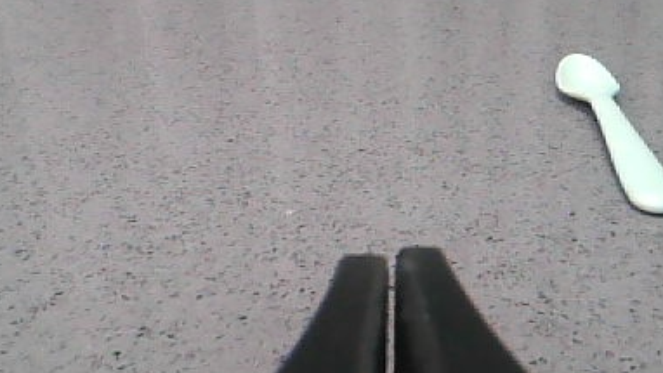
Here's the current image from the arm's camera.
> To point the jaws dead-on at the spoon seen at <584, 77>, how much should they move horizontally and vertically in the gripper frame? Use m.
You'd move 0.12m to the right and 0.10m down.
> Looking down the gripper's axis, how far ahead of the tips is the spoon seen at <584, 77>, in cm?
Roughly 34cm.
